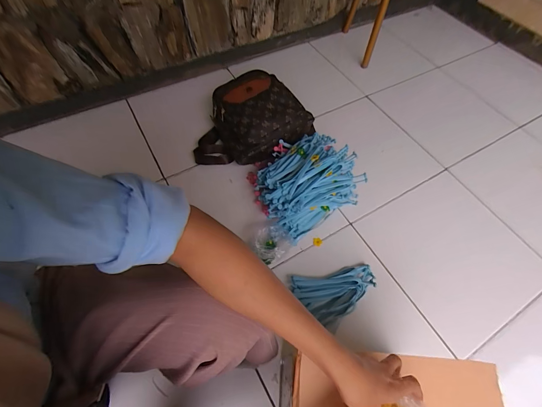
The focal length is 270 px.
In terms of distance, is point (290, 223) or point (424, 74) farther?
point (424, 74)

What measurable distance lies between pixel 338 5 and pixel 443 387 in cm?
129.5

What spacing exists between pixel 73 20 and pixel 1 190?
849 millimetres

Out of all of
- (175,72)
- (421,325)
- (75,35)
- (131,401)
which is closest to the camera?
(131,401)

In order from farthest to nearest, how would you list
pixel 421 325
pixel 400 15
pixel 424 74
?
pixel 400 15
pixel 424 74
pixel 421 325

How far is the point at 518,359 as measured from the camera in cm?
71.5

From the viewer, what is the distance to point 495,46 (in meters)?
1.173

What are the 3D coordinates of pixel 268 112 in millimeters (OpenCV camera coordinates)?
(-7, -251, 752)

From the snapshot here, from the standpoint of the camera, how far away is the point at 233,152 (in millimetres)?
780

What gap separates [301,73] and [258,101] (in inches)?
14.65

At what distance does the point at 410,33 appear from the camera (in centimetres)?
115.7

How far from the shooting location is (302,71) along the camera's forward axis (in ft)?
3.384

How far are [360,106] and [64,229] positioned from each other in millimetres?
1027

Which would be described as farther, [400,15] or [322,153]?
[400,15]

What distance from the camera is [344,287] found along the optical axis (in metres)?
0.658

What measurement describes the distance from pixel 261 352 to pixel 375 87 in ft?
3.297

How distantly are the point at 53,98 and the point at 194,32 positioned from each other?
1.617 ft

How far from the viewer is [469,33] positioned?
1.215 meters

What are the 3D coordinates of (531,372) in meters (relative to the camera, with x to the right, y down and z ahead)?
(0.664, 0.429, 0.694)

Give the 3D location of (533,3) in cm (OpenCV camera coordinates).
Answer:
(106.2, -80.9, 110.1)

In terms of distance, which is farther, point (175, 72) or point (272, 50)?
point (272, 50)

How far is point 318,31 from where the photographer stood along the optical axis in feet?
3.710

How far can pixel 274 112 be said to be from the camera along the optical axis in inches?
29.64
